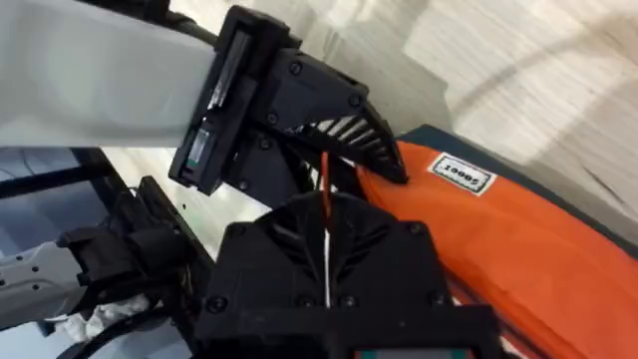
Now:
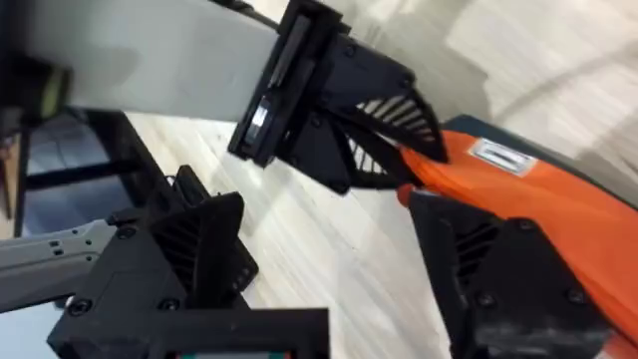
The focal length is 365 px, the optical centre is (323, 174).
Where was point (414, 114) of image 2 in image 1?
[368, 133]
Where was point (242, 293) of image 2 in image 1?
hidden
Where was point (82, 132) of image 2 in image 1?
hidden
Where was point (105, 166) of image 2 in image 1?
[74, 170]
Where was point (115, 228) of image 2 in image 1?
[68, 251]
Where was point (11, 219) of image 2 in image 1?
out of view
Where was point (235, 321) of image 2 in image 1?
on the gripper
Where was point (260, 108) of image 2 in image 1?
[201, 131]
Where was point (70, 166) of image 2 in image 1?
[38, 171]
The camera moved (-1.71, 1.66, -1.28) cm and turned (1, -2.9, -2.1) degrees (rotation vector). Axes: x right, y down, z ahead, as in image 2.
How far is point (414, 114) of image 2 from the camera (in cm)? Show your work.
Same point in image 1: (368, 133)
Lens distortion: small
Without the rotation = (368, 133) rotated by (-1, 2.9, 2.1) degrees = (388, 141)
Parallax in y = 141 - 114 = 27 px
Pixels from centre = 141 - 174 = -33 px
Depth = (focal length · move down - pixels from centre · move ahead) / parallax = (365 · 1.66 - (-33) · (-1.28)) / 27 = (605.9 - 42.24) / 27 = 563.66 / 27 = 20.9 cm
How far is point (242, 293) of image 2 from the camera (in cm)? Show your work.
Same point in image 1: hidden, so can't triangulate
Estimated depth ≈ 53.2 cm
